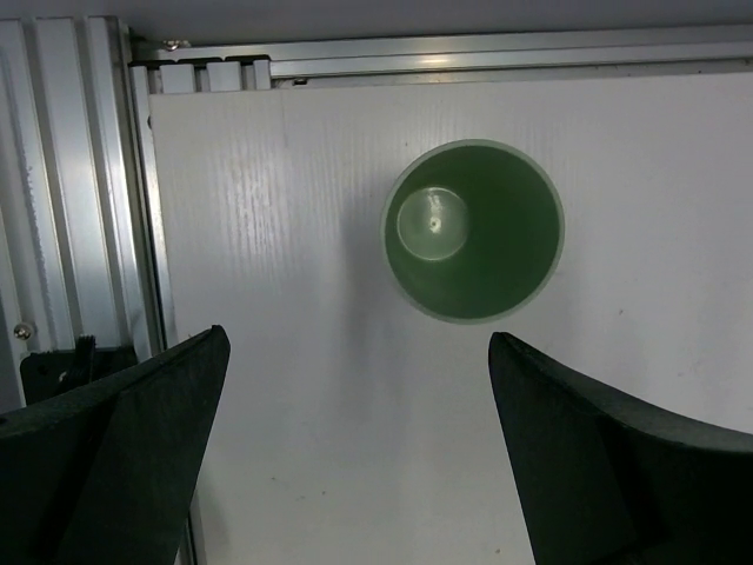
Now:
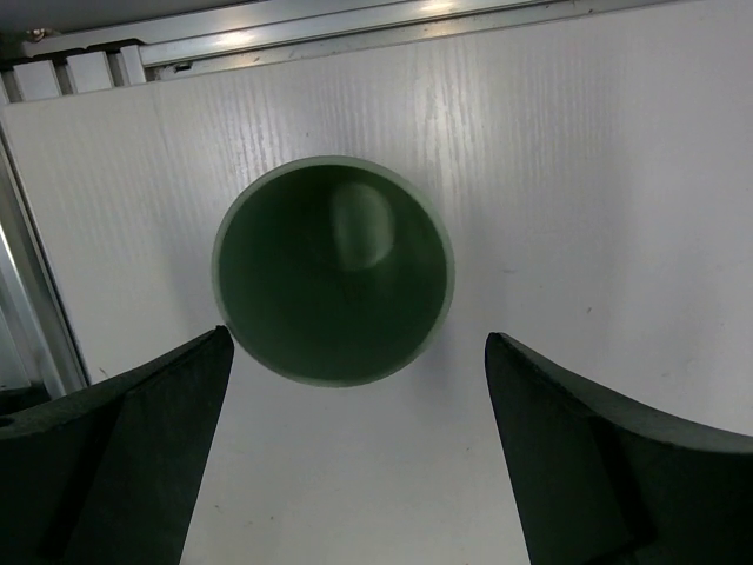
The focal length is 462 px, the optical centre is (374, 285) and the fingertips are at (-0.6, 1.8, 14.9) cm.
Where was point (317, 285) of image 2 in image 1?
[407, 264]
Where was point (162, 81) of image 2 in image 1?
[288, 90]
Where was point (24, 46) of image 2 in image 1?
[159, 53]
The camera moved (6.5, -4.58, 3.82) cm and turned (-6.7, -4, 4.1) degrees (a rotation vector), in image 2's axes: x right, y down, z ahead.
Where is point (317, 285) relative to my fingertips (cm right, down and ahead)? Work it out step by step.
In image 1: (407, 264)
Lens distortion: small
Without the rotation = (407, 264) rotated by (6.7, 4, -4.1) degrees = (437, 205)
Shift in x = 437 − 317 = 120 px
Pixels from centre = 437 − 374 = 63 px
Depth = (focal length × move right − pixels from centre × move ahead) ÷ shift = (462 × 6.5 − 63 × 3.82) ÷ 120 = (3003 − 240.66) ÷ 120 = 2762.34 ÷ 120 = 23.0 cm
Right of the camera = (x − centre x) × depth ÷ focal length = (317 − 374) × 23.0 ÷ 462 = -2.8 cm
Down from the camera = (y − centre y) × depth ÷ focal length = (285 − 285) × 23.0 ÷ 462 = 0.0 cm
From the fingertips = (right, down, depth) − fingertips = (-2.8, 0.0, 23.0) − (-0.6, 1.8, 14.9) = (-2.2, -1.8, 8.1) cm
Between the fingers? no
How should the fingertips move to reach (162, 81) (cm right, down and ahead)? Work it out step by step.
In image 1: (288, 90)
Lens distortion: small
Without the rotation = (288, 90) rotated by (6.7, 4, -4.1) degrees = (301, 32)
Shift in x = 301 − 162 = 139 px
Pixels from centre = 301 − 374 = -73 px
Depth = (focal length × move right − pixels from centre × move ahead) ÷ shift = (462 × 6.5 − (-73) × 3.82) ÷ 139 = (3003 − (-278.86)) ÷ 139 = 3281.86 ÷ 139 = 23.6 cm
Right of the camera ≈ -11.0 cm
Down from the camera ≈ -10.5 cm
From the fingertips = (right, down, depth) − fingertips = (-11.0, -10.5, 23.6) − (-0.6, 1.8, 14.9) = (-10.4, -12.3, 8.7) cm
Between the fingers? no
